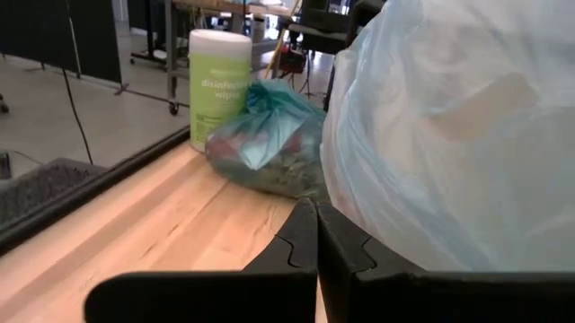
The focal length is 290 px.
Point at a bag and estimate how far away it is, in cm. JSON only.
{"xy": [262, 148], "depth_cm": 44.7}
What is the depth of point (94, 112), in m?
2.544
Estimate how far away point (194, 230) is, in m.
0.385
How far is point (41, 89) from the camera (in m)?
2.825
